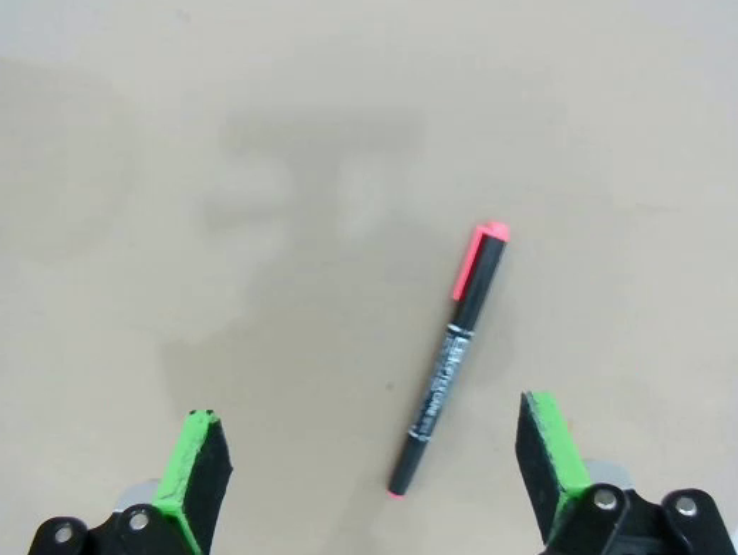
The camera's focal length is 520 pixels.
the surface at (x=576, y=189) observed depth	8.8 in
the surface at (x=602, y=318) to the surface at (x=677, y=387) dist	3.0 in
direct distance the surface at (x=430, y=218)–the surface at (x=444, y=131)	1.5 in
deeper object, the surface at (x=677, y=387) vs the surface at (x=40, y=473)	the surface at (x=677, y=387)
